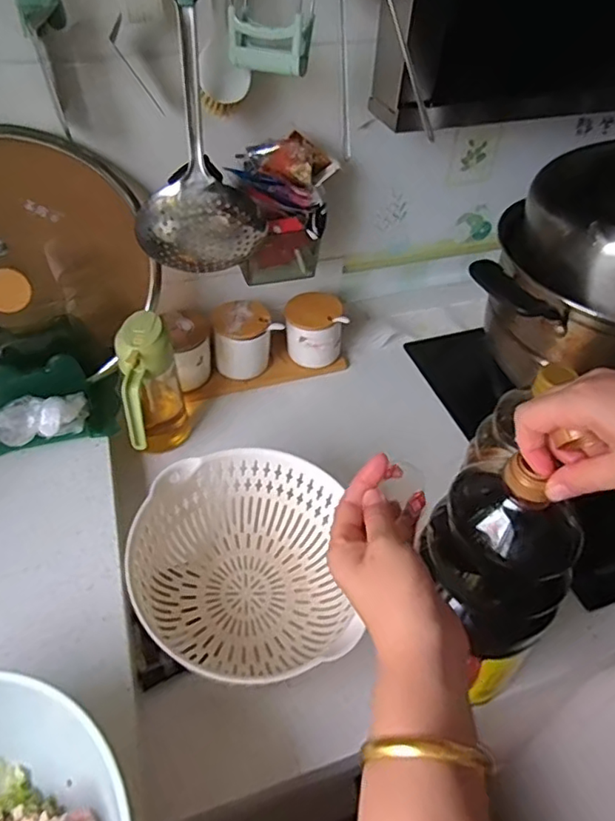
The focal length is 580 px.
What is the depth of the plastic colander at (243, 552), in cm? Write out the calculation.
Endpoints: (133, 611), (356, 613)
Actual size ≈ 22.4 cm
Size in pixels = √((356 − 133)² + (613 − 611)²) = 223 px
Depth = focal length × actual size ÷ size in pixels = 580 × 22.4 ÷ 223 = 58.3 cm
